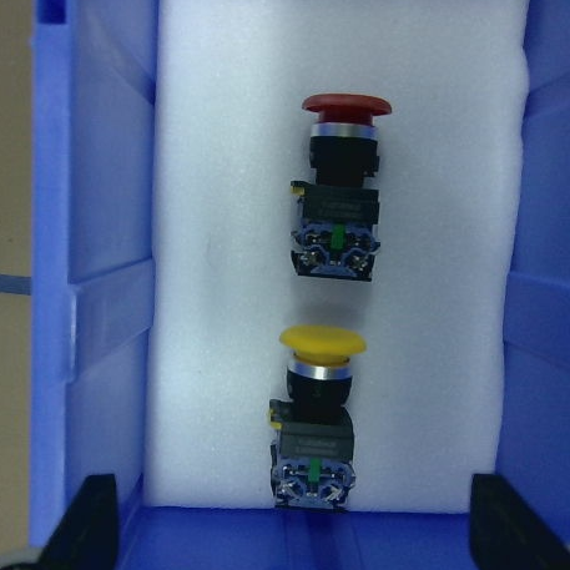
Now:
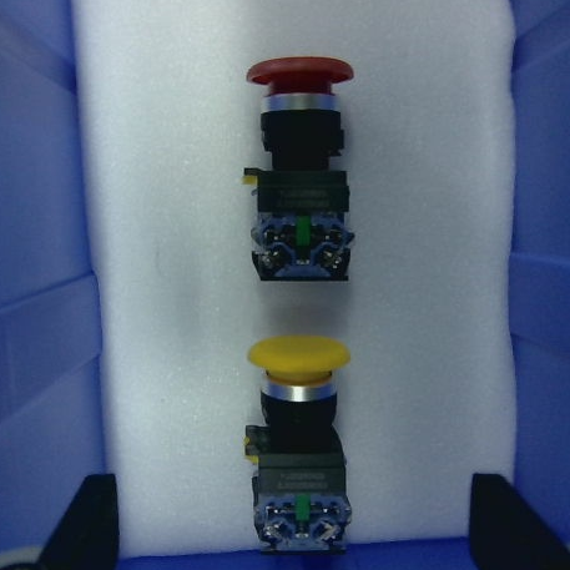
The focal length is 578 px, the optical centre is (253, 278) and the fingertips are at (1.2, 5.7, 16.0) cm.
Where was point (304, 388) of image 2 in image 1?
[326, 368]
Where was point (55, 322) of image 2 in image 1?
[127, 294]
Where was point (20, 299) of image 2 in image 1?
[110, 271]
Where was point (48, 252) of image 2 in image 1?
[126, 235]
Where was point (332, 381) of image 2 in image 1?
[349, 365]
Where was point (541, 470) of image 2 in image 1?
[521, 458]
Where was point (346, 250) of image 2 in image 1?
[371, 256]
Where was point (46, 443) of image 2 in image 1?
[113, 393]
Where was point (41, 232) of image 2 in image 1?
[125, 219]
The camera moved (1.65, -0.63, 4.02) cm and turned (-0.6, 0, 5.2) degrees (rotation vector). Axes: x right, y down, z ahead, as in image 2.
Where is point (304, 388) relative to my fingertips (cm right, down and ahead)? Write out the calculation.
Same point in image 1: (326, 368)
Lens distortion: small
With the camera's turn undone = (326, 368) rotated by (0.6, 0, -5.2) degrees = (333, 355)
Disparity in y = 355 - 388 = -33 px
Pixels from centre = 355 - 278 = 77 px
Depth = (focal length · move down - pixels from centre · move ahead) / disparity = (578 · (-0.63) - 77 · 4.02) / (-33) = (-364.14 - 309.54) / (-33) = -673.68 / (-33) = 20.4 cm
Right of the camera = (x - centre x) · depth / focal length = (304 - 253) · 20.4 / 578 = 1.8 cm
Down from the camera = (y - centre y) · depth / focal length = (388 - 278) · 20.4 / 578 = 3.9 cm
From the fingertips = (right, down, depth) - fingertips = (1.8, 3.9, 20.4) - (1.2, 5.7, 16.0) = (0.6, -1.8, 4.4) cm
Is that point where the fingertips would close? no
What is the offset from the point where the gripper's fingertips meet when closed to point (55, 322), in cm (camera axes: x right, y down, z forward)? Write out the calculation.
Same point in image 1: (127, 294)
Lens distortion: small
With the camera's turn undone = (127, 294) rotated by (0.6, 0, -5.2) degrees = (129, 299)
Disparity in x = 129 - 55 = 74 px
Pixels from centre = 129 - 253 = -124 px
Depth = (focal length · move right - pixels from centre · move ahead) / disparity = (578 · 1.65 - (-124) · 4.02) / 74 = (953.7 - (-498.48)) / 74 = 1452.18 / 74 = 19.6 cm
Right of the camera = (x - centre x) · depth / focal length = (55 - 253) · 19.6 / 578 = -6.7 cm
Down from the camera = (y - centre y) · depth / focal length = (322 - 278) · 19.6 / 578 = 1.5 cm
From the fingertips = (right, down, depth) - fingertips = (-6.7, 1.5, 19.6) - (1.2, 5.7, 16.0) = (-7.9, -4.2, 3.6) cm
Is that point where the fingertips would close? no
